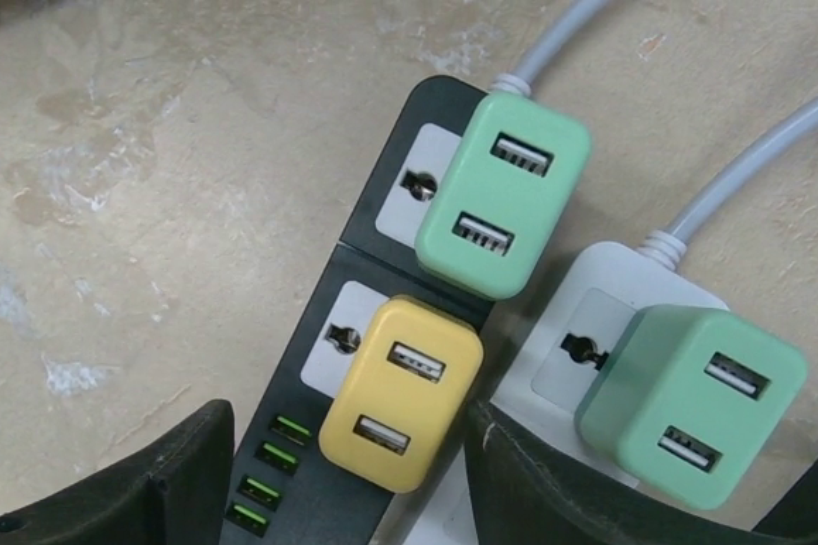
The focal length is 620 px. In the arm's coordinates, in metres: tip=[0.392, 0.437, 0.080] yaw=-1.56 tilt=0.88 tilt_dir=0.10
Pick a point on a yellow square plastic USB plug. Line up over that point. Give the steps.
Yellow square plastic USB plug: at (420, 353)
Going straight down, the gripper lands at: (348, 411)
Error right in the picture ≈ 0.018 m
Error up in the picture ≈ 0.015 m
Picture right, in the arm's axes = (cos(yaw), sin(yaw)) = (cos(-1.56), sin(-1.56)) = (0.011, -1.000)
Picture up, in the arm's axes = (-sin(yaw), cos(yaw)) = (1.000, 0.011)
Move = error right × picture right + error up × picture up = 0.018 × (0.011, -1.000) + 0.015 × (1.000, 0.011) = (0.015, -0.018) m
Goal = tip + move = (0.392, 0.437) + (0.015, -0.018) = (0.407, 0.419) m
Distance to move = √(0.015² + (-0.018)²) = 0.023 m
Lined up before moving (within 0.02 m)? 0.023 ≥ 0.02, so no
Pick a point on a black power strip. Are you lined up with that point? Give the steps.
Black power strip: at (304, 514)
Going straight down, the gripper lands at: (348, 411)
Error right in the picture ≈ -0.017 m
Error up in the picture ≈ -0.036 m
Picture right, in the arm's axes = (cos(yaw), sin(yaw)) = (cos(-1.56), sin(-1.56)) = (0.011, -1.000)
Picture up, in the arm's axes = (-sin(yaw), cos(yaw)) = (1.000, 0.011)
Move = error right × picture right + error up × picture up = -0.017 × (0.011, -1.000) + (-0.036) × (1.000, 0.011) = (-0.036, 0.017) m
Goal = tip + move = (0.392, 0.437) + (-0.036, 0.017) = (0.356, 0.454) m
Distance to move = √((-0.036)² + 0.017²) = 0.040 m
Lined up (within 0.02 m)? 0.040 ≥ 0.02, so no
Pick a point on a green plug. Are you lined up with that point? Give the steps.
Green plug: at (698, 381)
Going straight down, the gripper lands at: (348, 411)
Error right in the picture ≈ 0.075 m
Error up in the picture ≈ 0.009 m
Picture right, in the arm's axes = (cos(yaw), sin(yaw)) = (cos(-1.56), sin(-1.56)) = (0.011, -1.000)
Picture up, in the arm's axes = (-sin(yaw), cos(yaw)) = (1.000, 0.011)
Move = error right × picture right + error up × picture up = 0.075 × (0.011, -1.000) + 0.009 × (1.000, 0.011) = (0.010, -0.075) m
Goal = tip + move = (0.392, 0.437) + (0.010, -0.075) = (0.402, 0.362) m
Distance to move = √(0.010² + (-0.075)²) = 0.076 m
Lined up (within 0.02 m)? 0.076 ≥ 0.02, so no
